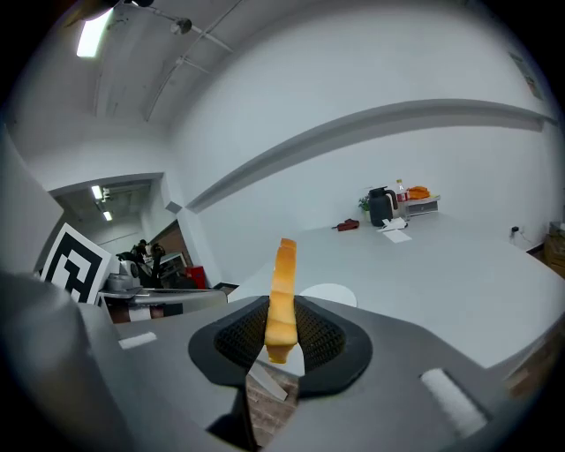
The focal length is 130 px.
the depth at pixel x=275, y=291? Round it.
Around 4 inches.
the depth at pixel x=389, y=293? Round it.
Around 9 inches.
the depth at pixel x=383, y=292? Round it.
Around 10 inches.
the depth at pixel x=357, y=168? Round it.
Around 32 inches.
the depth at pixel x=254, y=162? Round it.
Around 44 inches.
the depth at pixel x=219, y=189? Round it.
Around 57 inches.
